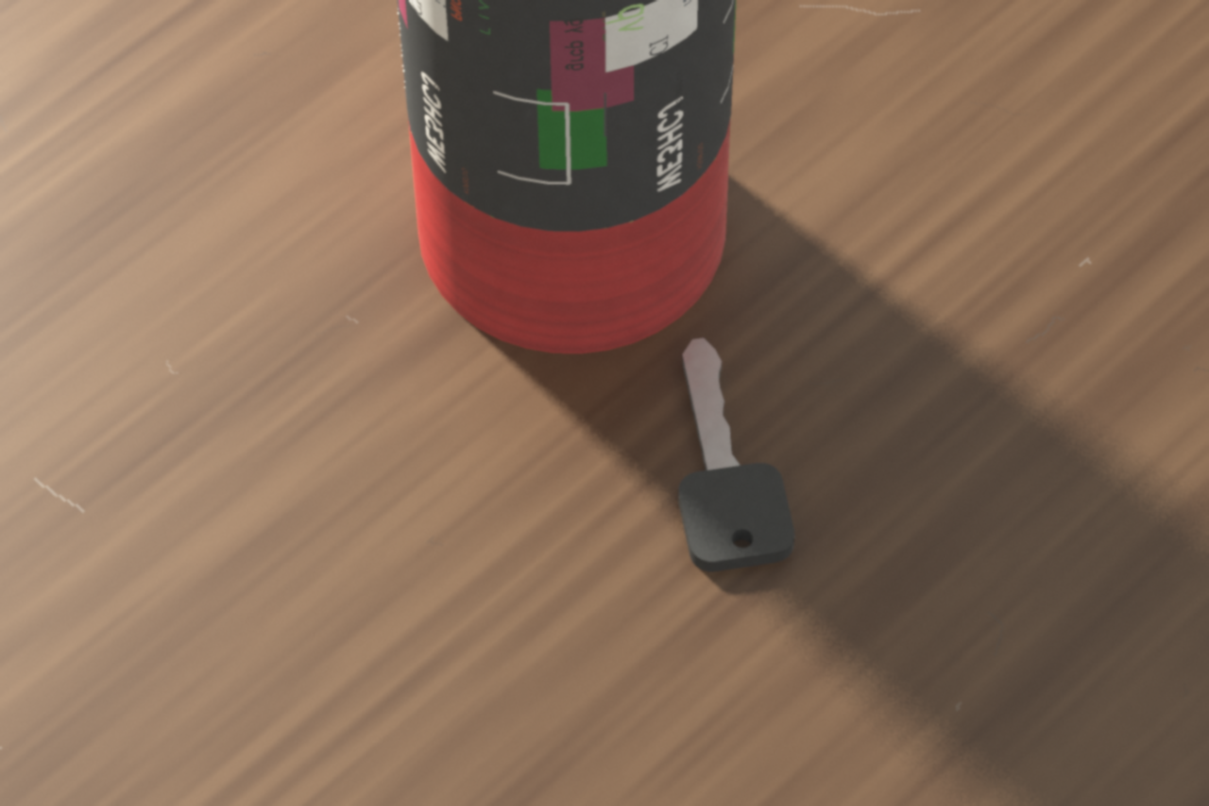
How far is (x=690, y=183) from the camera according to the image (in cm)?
60.6

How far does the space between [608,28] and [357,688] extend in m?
0.129

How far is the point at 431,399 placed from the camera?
63.1cm

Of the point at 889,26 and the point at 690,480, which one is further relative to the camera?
the point at 889,26

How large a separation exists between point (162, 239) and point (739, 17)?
4.96 inches

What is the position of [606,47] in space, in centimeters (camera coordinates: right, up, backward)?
(0.0, 5.9, -55.9)

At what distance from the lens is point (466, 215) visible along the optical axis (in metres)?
0.609

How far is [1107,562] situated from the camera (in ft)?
2.004

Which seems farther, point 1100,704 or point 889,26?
point 889,26

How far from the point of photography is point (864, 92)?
0.669 metres

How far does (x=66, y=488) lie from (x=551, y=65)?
13.0 centimetres

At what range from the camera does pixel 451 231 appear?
2.029 ft

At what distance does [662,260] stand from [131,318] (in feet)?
0.342

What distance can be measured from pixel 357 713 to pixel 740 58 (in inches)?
6.46

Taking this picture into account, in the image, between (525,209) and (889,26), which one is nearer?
(525,209)

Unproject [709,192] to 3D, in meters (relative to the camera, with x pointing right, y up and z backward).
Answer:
(0.019, 0.039, -0.617)

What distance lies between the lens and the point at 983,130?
0.664m

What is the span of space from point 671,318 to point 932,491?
61mm

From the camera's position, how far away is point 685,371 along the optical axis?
0.631m

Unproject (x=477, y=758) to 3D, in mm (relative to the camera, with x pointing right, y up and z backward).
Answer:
(-22, -63, -590)

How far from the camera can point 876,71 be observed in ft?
2.206
